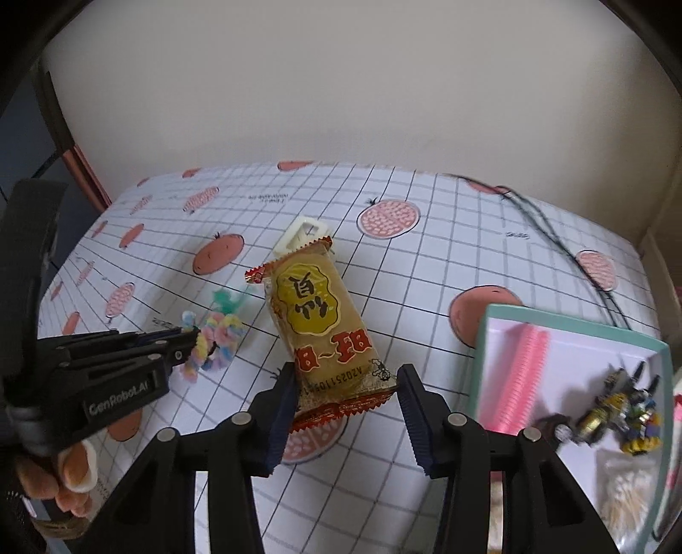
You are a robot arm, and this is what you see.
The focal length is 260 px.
Ranking the teal-rimmed tray at (484, 340) and the pink comb at (521, 375) by depth, the farther comes out as the teal-rimmed tray.
With the yellow snack packet at (318, 324) set to zero depth, the spot at pixel (544, 269) sits at 0.079 meters.
In this image, the depth of the spot at pixel (438, 125) is roughly 0.292 meters.
Measured from the camera, the spot at pixel (296, 377) is 0.108 meters away.
The camera is separated from the spot at pixel (313, 336) by 0.113 meters.
The distance of the pink comb at (521, 375) from the yellow snack packet at (318, 324) is about 0.125 meters.
Checking the spot at pixel (372, 379) against the spot at pixel (364, 460), the farther from the camera turns out to be the spot at pixel (364, 460).
The spot at pixel (163, 244) has a depth from the camera of 0.309 meters.
